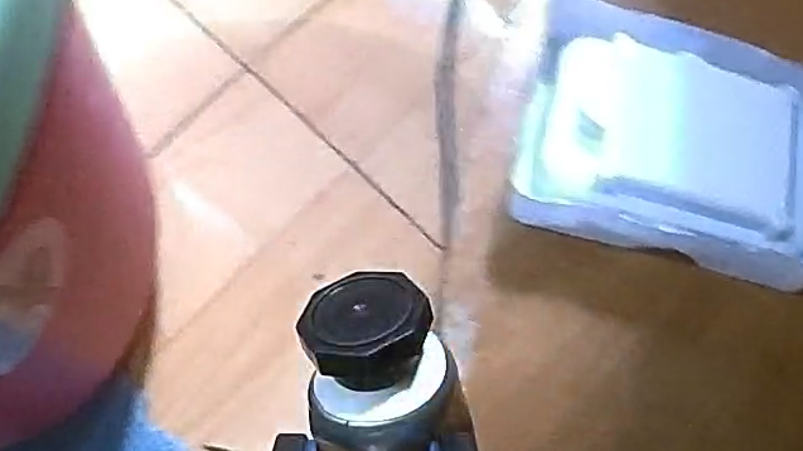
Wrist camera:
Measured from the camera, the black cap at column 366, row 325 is 11 cm away.
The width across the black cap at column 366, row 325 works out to 2 cm.
